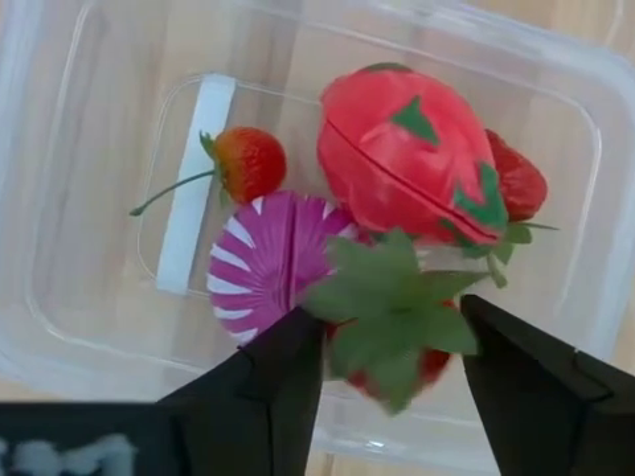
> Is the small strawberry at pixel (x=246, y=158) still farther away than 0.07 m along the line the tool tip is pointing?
Nope
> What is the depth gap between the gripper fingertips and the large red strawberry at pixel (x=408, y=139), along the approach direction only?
To be level with the large red strawberry at pixel (x=408, y=139), the gripper must still advance 14 mm.
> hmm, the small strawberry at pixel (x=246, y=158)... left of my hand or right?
Measured against the claw, the small strawberry at pixel (x=246, y=158) lies left.
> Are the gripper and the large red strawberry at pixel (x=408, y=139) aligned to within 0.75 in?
Nope
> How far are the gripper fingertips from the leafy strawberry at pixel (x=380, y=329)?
The leafy strawberry at pixel (x=380, y=329) sits 21 mm from the gripper's fingertips.
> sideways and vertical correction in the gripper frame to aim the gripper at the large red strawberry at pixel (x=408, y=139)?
Aligning the claw with the large red strawberry at pixel (x=408, y=139) in the tool frame takes 4 mm to the right and 42 mm up.
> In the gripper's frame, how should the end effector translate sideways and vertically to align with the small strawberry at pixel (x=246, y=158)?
The alignment correction needed for the small strawberry at pixel (x=246, y=158) in the gripper frame is 43 mm to the left and 32 mm up.
